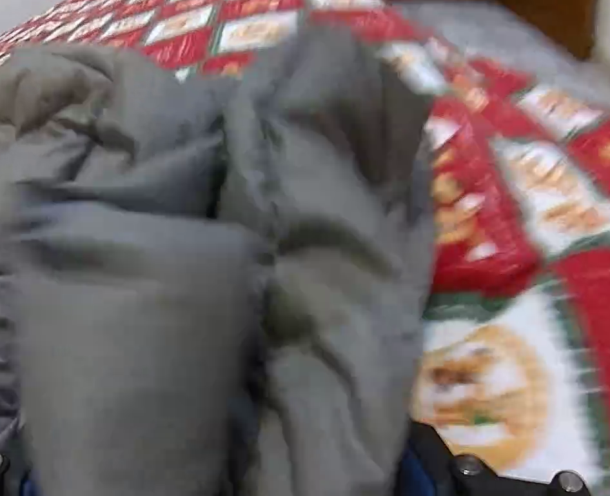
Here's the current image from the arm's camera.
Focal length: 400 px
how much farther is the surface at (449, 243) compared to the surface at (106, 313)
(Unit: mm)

91 mm

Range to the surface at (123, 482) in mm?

56 mm

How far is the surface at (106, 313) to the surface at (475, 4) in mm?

2574 mm

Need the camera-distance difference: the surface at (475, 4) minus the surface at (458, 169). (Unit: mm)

1693 mm

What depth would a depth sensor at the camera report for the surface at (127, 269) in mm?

69 mm

